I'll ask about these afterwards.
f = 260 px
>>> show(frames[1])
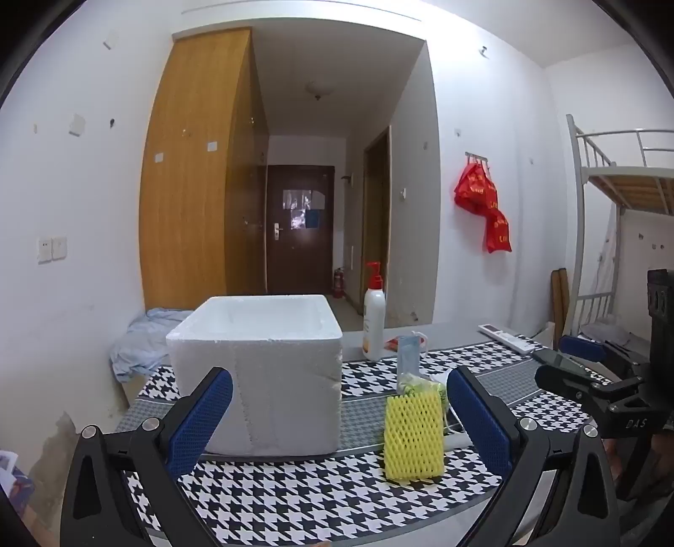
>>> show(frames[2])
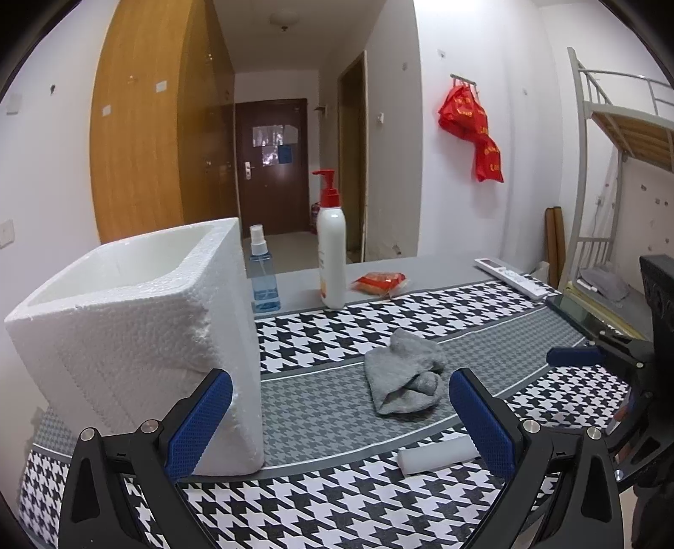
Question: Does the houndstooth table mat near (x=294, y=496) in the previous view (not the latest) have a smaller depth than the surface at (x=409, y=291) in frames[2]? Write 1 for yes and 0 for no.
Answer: 1

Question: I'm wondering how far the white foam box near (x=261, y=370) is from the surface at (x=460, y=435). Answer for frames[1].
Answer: 26.6 cm.

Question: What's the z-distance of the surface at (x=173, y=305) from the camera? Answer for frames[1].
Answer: 136.4 cm.

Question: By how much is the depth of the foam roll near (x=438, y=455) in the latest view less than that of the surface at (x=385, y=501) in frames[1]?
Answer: 4.6 cm.

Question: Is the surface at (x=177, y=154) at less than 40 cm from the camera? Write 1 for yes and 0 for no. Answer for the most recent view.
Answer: 0

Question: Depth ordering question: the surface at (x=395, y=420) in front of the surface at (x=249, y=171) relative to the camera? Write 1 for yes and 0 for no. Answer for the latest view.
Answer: 1

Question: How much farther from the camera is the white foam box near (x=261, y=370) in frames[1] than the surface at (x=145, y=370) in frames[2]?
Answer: 13.3 cm.

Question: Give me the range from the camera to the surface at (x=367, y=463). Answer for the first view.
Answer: 25.9 cm.

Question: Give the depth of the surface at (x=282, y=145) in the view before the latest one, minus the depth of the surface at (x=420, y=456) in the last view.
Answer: 335.0 cm.

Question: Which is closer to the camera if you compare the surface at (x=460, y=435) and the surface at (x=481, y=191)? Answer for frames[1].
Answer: The surface at (x=460, y=435).

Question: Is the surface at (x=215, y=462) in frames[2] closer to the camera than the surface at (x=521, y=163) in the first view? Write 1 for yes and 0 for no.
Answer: 1

